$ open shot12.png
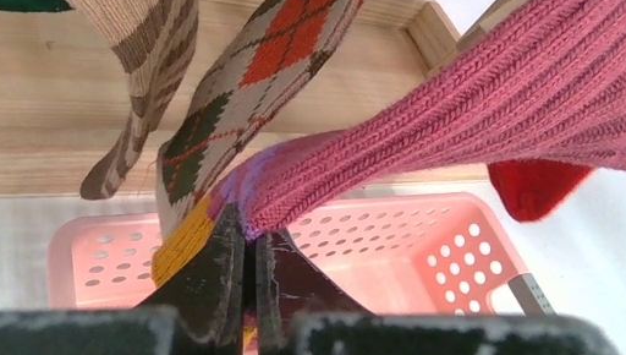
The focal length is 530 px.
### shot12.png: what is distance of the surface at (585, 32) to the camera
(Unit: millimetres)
103

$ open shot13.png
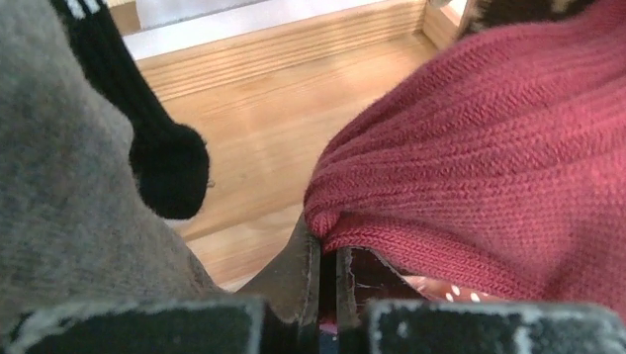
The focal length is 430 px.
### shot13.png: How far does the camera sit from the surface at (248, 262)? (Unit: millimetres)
314

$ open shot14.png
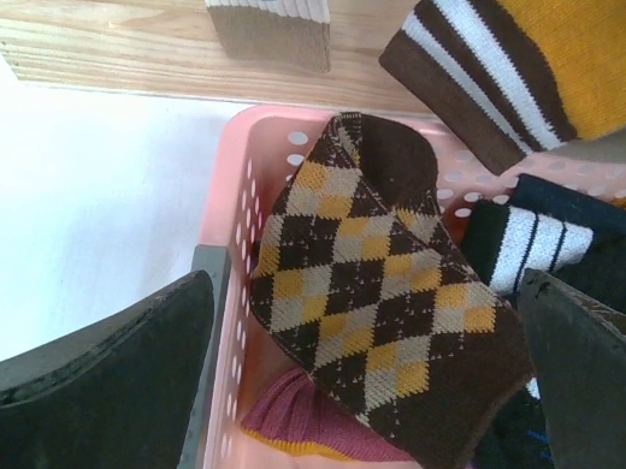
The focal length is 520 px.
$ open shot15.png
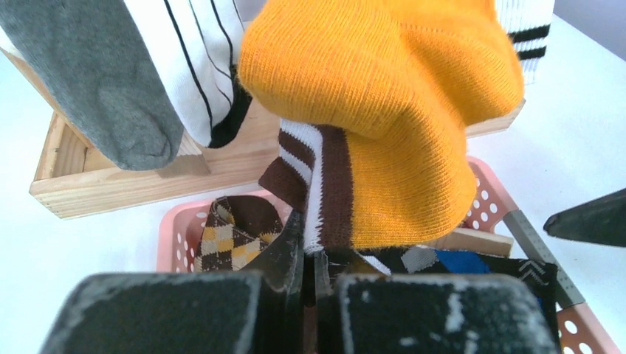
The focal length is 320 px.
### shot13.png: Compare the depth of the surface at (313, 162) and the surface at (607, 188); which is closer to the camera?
surface at (607, 188)

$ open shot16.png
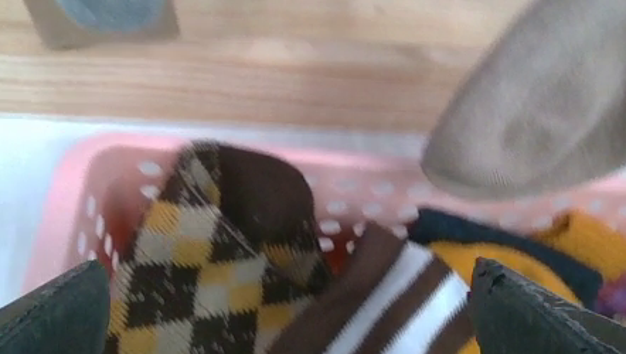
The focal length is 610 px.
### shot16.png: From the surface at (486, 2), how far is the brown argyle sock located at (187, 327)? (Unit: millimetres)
303

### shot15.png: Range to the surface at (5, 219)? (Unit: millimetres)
336

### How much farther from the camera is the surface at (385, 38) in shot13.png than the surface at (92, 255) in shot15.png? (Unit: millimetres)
188

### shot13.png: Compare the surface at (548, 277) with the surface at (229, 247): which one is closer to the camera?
surface at (548, 277)

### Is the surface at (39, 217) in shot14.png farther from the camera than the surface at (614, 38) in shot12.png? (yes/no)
yes

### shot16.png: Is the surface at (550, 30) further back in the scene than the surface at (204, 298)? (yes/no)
no

